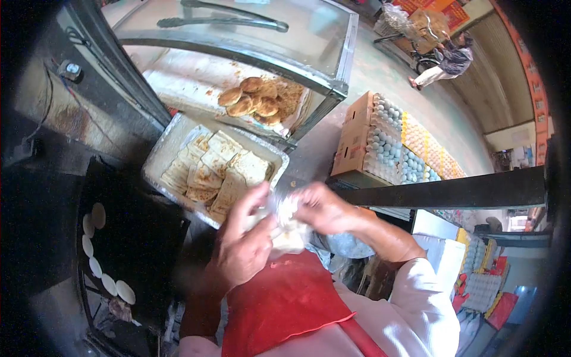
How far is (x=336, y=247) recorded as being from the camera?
2.822 ft

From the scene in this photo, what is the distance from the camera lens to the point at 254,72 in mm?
711

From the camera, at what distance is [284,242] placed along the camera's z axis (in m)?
0.403

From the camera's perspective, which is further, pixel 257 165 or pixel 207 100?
pixel 257 165

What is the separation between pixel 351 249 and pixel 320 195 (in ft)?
2.392

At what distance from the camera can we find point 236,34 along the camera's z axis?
67.7 centimetres

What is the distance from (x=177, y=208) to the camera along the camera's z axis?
661mm

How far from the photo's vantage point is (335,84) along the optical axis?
351mm

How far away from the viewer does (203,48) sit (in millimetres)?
298

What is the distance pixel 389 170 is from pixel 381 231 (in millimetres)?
849

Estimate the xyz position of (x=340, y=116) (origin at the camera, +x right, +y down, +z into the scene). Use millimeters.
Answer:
(546, -595, 1551)

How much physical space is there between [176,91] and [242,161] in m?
0.469

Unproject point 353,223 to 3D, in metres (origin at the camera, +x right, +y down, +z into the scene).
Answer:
(0.114, 0.066, 0.266)

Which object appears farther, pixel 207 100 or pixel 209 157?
pixel 209 157

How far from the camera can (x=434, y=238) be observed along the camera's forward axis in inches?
21.03

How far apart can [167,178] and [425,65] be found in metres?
3.291

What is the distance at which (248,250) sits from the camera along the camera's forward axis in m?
0.216

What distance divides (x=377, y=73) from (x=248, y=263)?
2566 mm

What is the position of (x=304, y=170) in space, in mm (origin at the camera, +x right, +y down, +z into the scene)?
(194, -89, 1486)

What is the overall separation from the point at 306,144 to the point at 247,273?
1385 mm
